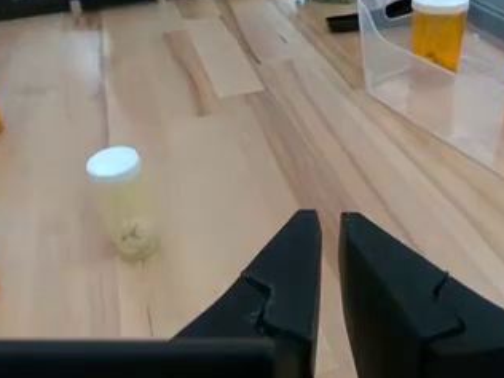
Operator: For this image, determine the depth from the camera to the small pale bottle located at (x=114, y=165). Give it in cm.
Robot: I'd estimate 27.0 centimeters.
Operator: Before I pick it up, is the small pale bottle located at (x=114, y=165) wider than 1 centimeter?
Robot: yep
